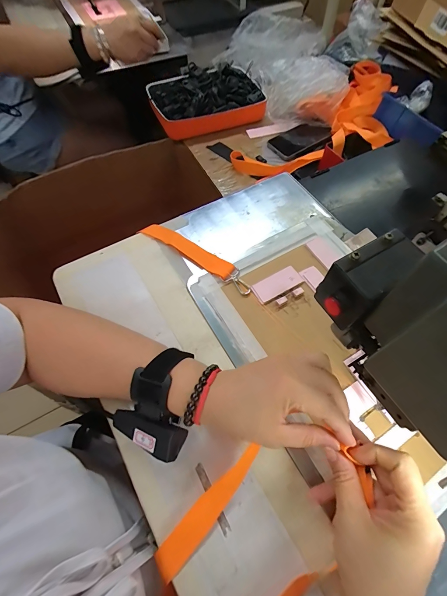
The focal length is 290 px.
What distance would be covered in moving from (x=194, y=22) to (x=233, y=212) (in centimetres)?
81.4

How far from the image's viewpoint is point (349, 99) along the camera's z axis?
0.689m

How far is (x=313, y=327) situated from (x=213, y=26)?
39.77 inches

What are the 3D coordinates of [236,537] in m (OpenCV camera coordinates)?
(0.013, 0.223, 0.271)

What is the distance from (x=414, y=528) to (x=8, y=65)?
102.1cm

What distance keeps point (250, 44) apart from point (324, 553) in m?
1.125

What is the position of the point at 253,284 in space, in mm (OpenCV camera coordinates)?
(42, -18, 396)

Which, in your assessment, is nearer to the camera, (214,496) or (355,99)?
(214,496)

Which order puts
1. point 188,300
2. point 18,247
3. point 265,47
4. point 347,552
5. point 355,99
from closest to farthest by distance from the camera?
point 347,552 → point 188,300 → point 18,247 → point 355,99 → point 265,47

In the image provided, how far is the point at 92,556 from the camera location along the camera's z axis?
0.216 m

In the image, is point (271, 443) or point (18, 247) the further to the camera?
point (18, 247)

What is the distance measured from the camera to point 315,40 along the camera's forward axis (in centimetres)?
81.5

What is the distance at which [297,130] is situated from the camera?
0.735 m

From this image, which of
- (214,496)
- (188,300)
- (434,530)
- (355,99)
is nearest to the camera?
(434,530)

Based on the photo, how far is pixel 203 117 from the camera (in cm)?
67.1

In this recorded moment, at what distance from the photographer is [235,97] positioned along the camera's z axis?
69.4 centimetres

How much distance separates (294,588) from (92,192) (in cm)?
74.6

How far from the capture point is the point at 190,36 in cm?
85.7

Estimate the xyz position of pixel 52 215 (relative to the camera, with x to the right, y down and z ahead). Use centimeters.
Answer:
(-36.0, -17.5, 62.7)

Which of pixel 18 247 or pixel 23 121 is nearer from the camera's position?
pixel 18 247

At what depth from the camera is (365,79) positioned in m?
0.703

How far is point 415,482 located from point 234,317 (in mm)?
234

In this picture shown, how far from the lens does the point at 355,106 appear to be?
2.227 ft
